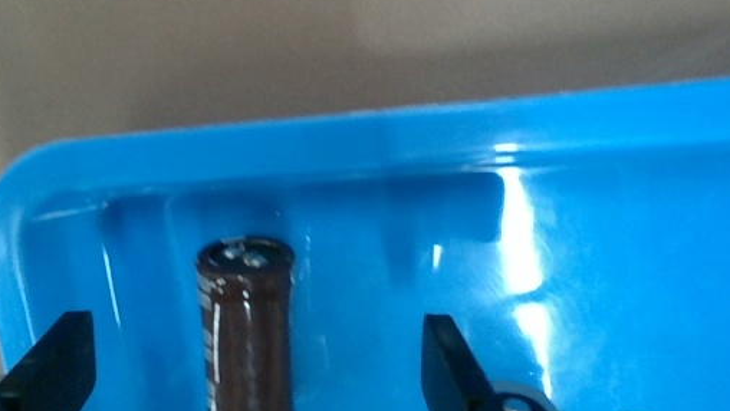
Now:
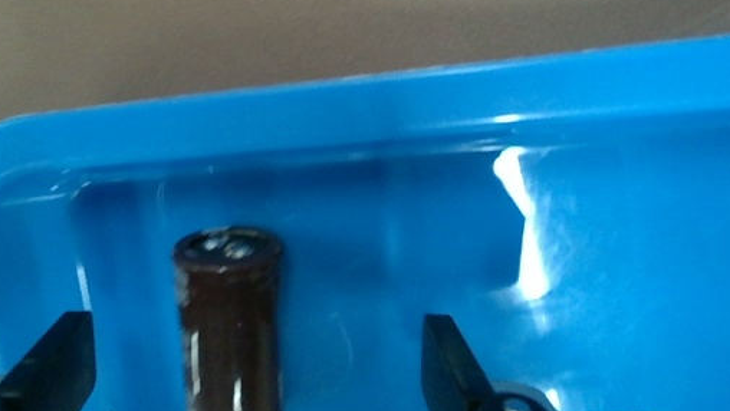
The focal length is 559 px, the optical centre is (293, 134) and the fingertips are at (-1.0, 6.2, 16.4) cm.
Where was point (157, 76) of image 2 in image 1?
[181, 104]
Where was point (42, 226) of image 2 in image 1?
[78, 235]
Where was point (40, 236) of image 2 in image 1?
[77, 244]
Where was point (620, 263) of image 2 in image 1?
[611, 271]
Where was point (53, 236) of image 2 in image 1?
[88, 244]
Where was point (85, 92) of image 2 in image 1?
[113, 114]
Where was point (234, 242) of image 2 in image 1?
[250, 251]
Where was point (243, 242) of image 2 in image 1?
[258, 251]
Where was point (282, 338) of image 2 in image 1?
[294, 337]
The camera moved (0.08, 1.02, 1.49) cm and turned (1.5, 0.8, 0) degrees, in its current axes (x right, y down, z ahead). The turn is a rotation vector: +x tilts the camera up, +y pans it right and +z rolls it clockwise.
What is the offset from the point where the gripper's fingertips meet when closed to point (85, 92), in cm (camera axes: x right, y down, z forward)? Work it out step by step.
In image 1: (113, 114)
Lens distortion: small
With the camera's turn undone = (113, 114) rotated by (-1.5, -0.8, 0) degrees = (104, 129)
Shift in y = 129 − 92 = 37 px
Pixels from centre = 129 − 134 = -5 px
Depth = (focal length × move down − pixels from centre × move ahead) / shift = (559 × 1.02 − (-5) × 1.49) / 37 = (570.18 − (-7.45)) / 37 = 577.63 / 37 = 15.6 cm
Right of the camera = (x − centre x) × depth / focal length = (85 − 293) × 15.6 / 559 = -5.8 cm
Down from the camera = (y − centre y) × depth / focal length = (92 − 134) × 15.6 / 559 = -1.2 cm
Offset = (right, down, depth) − fingertips = (-5.8, -1.2, 15.6) − (-1.0, 6.2, 16.4) = (-4.8, -7.4, -0.8) cm
Would the fingertips close on that exact spot? no
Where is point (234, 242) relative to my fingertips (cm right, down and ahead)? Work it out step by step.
In image 1: (250, 251)
Lens distortion: small
With the camera's turn undone = (250, 251) rotated by (-1.5, -0.8, 0) degrees = (242, 267)
Shift in y = 267 − 242 = 25 px
Pixels from centre = 267 − 134 = 133 px
Depth = (focal length × move down − pixels from centre × move ahead) / shift = (559 × 1.02 − 133 × 1.49) / 25 = (570.18 − 198.17) / 25 = 372.01 / 25 = 14.9 cm
Right of the camera = (x − centre x) × depth / focal length = (234 − 293) × 14.9 / 559 = -1.6 cm
Down from the camera = (y − centre y) × depth / focal length = (242 − 134) × 14.9 / 559 = 2.9 cm
Offset = (right, down, depth) − fingertips = (-1.6, 2.9, 14.9) − (-1.0, 6.2, 16.4) = (-0.6, -3.3, -1.5) cm
Would the fingertips close on that exact spot? no
